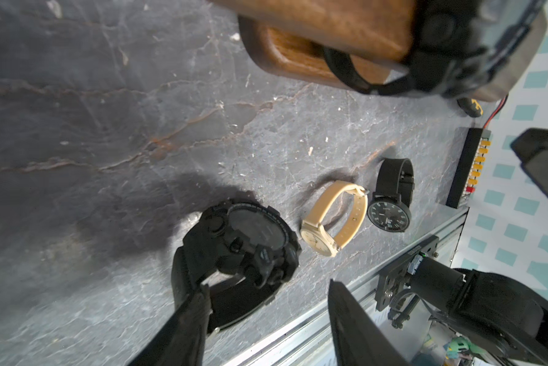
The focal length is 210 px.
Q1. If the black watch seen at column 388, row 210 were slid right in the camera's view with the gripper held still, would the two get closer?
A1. no

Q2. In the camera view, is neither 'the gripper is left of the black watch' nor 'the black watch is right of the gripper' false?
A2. yes

